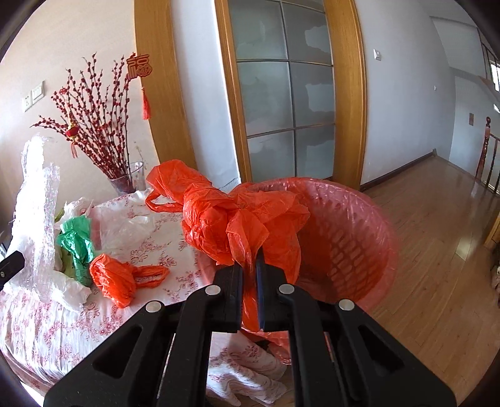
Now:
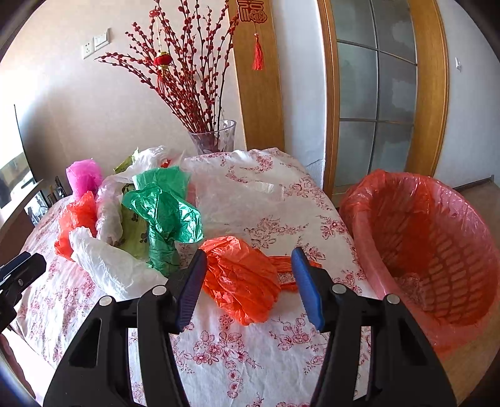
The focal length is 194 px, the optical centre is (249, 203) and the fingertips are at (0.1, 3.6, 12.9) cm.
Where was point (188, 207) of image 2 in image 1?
[88, 241]
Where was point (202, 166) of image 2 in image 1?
[106, 210]
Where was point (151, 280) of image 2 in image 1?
[75, 287]
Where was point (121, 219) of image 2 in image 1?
[60, 255]
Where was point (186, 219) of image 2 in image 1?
[88, 249]
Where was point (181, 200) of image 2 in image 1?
[85, 237]
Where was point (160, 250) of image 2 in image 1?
[79, 269]
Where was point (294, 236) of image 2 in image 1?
[159, 251]
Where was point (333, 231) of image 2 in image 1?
[187, 244]
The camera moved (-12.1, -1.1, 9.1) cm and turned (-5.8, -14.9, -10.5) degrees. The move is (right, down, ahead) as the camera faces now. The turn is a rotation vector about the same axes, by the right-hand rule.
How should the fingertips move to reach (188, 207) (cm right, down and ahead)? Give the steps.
Same point in image 1: (88, 241)
Lens distortion: too large to triangulate
Depth by eye ≈ 15.8 cm
Right of the camera = (x − centre x) × depth / focal length = (188 − 249) × 15.8 / 194 = -5.0 cm
Down from the camera = (y − centre y) × depth / focal length = (207 − 203) × 15.8 / 194 = 0.3 cm
From the fingertips = (right, down, depth) − fingertips = (-5.0, 0.3, 15.8) − (0.1, 3.6, 12.9) = (-5.1, -3.3, 2.9) cm
If I closed now, would that point be between the fingertips? no
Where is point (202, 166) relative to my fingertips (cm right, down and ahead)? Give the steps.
Same point in image 1: (106, 210)
Lens distortion: too large to triangulate
Depth by eye ≈ 34.7 cm
Right of the camera ≈ -8.8 cm
Down from the camera ≈ -7.0 cm
From the fingertips = (right, down, depth) − fingertips = (-8.8, -7.0, 34.7) − (0.1, 3.6, 12.9) = (-8.9, -10.6, 21.8) cm
If I closed now, would that point be between the fingertips? no
